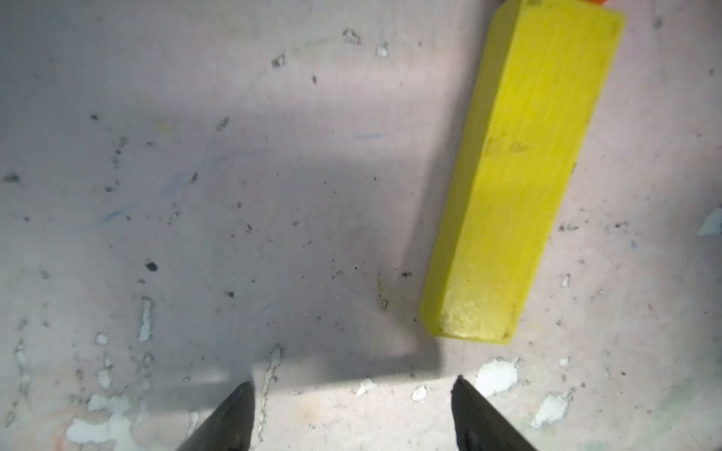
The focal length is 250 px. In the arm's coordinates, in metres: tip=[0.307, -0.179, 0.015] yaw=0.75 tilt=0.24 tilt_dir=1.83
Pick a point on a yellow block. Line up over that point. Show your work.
Yellow block: at (550, 46)
Going straight down, the gripper lands at: (353, 378)
Offset right in the picture ≈ 0.047 m
Offset up in the picture ≈ 0.101 m
Picture right, in the arm's axes = (cos(yaw), sin(yaw)) = (cos(0.75), sin(0.75)) = (0.732, 0.682)
Picture up, in the arm's axes = (-sin(yaw), cos(yaw)) = (-0.682, 0.732)
Move = offset right · picture right + offset up · picture up = 0.047 · (0.732, 0.682) + 0.101 · (-0.682, 0.732) = (-0.034, 0.106) m
New position = tip + move = (0.307, -0.179) + (-0.034, 0.106) = (0.273, -0.073) m
Length of the move = √((-0.034)² + 0.106²) = 0.111 m
Lined up before moving (within 0.02 m)? 0.111 ≥ 0.02, so no
